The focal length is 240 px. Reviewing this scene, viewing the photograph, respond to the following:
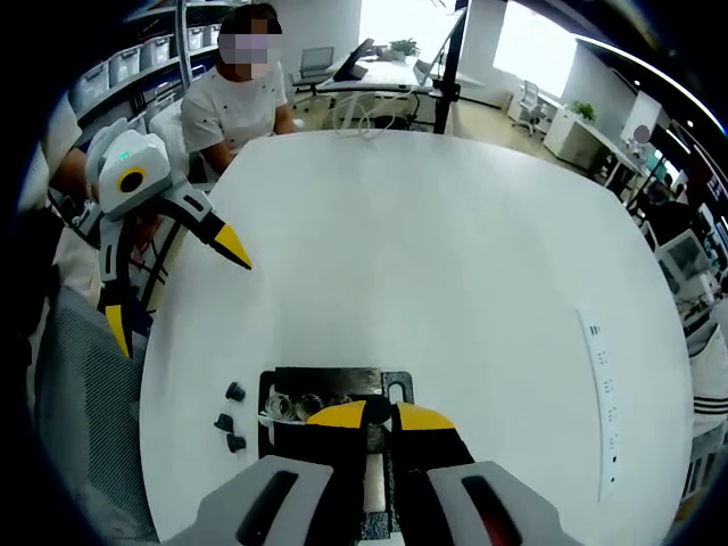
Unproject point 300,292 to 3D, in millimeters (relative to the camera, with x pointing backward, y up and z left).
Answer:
(-245, -5, 79)

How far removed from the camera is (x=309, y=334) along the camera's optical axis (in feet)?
0.728

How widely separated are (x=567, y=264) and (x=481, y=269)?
0.172 meters

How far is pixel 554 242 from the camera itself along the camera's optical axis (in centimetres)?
31.2

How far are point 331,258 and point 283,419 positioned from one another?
0.179m

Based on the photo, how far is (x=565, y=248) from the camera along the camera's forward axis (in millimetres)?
308

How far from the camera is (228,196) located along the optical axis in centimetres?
32.9

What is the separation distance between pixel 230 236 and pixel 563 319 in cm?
39.1

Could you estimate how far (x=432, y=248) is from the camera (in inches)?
11.16

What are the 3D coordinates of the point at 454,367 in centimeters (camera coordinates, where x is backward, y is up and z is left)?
(-21.1, -7.5, -7.4)

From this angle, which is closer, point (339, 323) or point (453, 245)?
point (339, 323)

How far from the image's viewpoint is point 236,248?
19.6 centimetres

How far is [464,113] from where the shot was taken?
7.923ft

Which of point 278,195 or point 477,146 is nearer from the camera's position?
point 278,195

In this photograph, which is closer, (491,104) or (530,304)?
(530,304)

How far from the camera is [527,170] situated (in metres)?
0.434

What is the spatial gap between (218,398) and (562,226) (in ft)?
1.851

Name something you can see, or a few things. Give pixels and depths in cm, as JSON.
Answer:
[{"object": "white shirt", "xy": [245, 102], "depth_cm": 48.8}]
